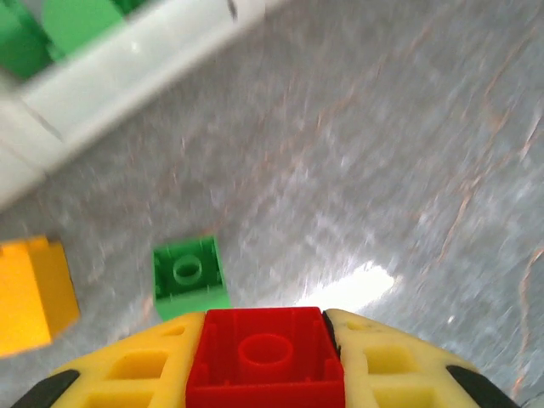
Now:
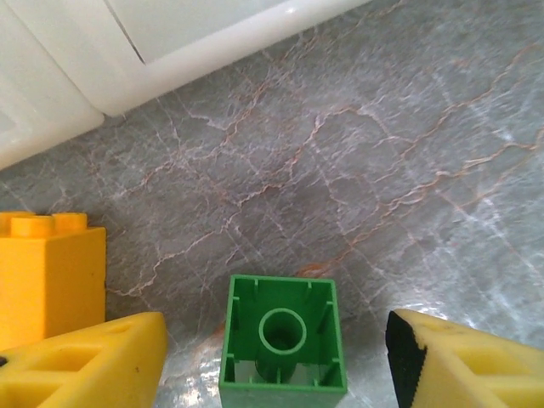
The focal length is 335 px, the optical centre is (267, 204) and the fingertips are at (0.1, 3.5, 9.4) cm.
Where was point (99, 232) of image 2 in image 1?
[58, 248]
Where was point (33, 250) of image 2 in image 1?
[24, 267]
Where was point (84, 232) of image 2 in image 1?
[48, 249]
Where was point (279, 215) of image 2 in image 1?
[174, 205]
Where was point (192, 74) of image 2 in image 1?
[95, 139]
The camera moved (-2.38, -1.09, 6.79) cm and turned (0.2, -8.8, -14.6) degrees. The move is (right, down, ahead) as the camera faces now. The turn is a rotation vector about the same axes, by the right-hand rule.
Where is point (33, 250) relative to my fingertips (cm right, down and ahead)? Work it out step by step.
Match in image 1: (24, 267)
Lens distortion: small
Without the rotation = (24, 267) rotated by (-0.2, 8.8, 14.6) degrees = (88, 211)
Disparity in x = 88 - 33 = 55 px
Pixels from centre = 88 - 267 = -179 px
Depth = (focal length * move right - pixels from centre * move ahead) / disparity = (335 * (-2.38) - (-179) * 6.79) / 55 = (-797.3 - (-1215.41)) / 55 = 418.11 / 55 = 7.6 cm
Right of the camera = (x - centre x) * depth / focal length = (33 - 267) * 7.6 / 335 = -5.3 cm
Down from the camera = (y - centre y) * depth / focal length = (250 - 204) * 7.6 / 335 = 1.0 cm
Offset = (right, down, depth) - fingertips = (-5.3, 1.0, 7.6) - (0.1, 3.5, 9.4) = (-5.4, -2.5, -1.8) cm
Is that point where the fingertips would close? no
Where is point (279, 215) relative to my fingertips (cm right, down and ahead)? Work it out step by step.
Match in image 1: (174, 205)
Lens distortion: small
Without the rotation = (174, 205) rotated by (-0.2, 8.8, 14.6) degrees = (230, 190)
Disparity in x = 230 - 279 = -49 px
Pixels from centre = 230 - 267 = -37 px
Depth = (focal length * move right - pixels from centre * move ahead) / disparity = (335 * (-2.38) - (-37) * 6.79) / (-49) = (-797.3 - (-251.23)) / (-49) = -546.07 / (-49) = 11.1 cm
Right of the camera = (x - centre x) * depth / focal length = (279 - 267) * 11.1 / 335 = 0.4 cm
Down from the camera = (y - centre y) * depth / focal length = (215 - 204) * 11.1 / 335 = 0.4 cm
Offset = (right, down, depth) - fingertips = (0.4, 0.4, 11.1) - (0.1, 3.5, 9.4) = (0.3, -3.1, 1.7) cm
Is that point where the fingertips would close? no
